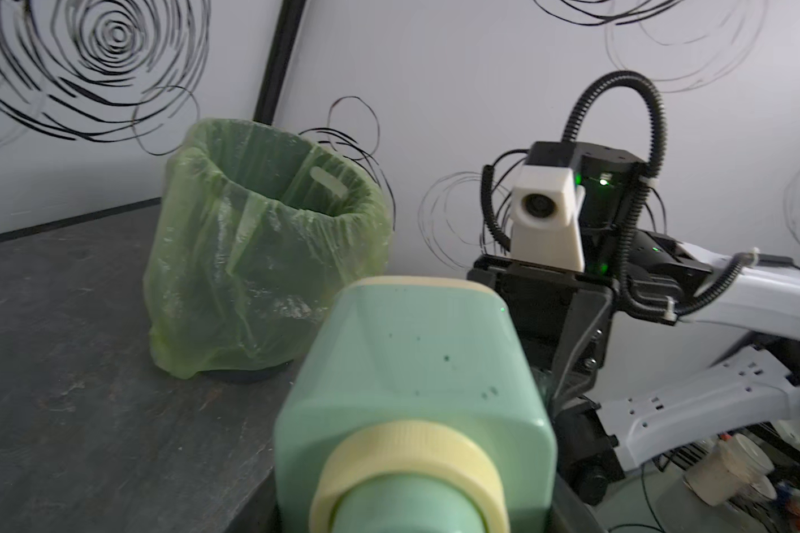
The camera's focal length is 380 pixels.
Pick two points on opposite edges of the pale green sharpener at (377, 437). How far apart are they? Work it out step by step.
True size ≈ 5.3 cm
Edges: (274, 437), (553, 437)
Size in pixels = 553 - 274 = 279 px
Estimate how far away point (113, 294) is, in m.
0.483
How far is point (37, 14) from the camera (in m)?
0.422
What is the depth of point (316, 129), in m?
0.812
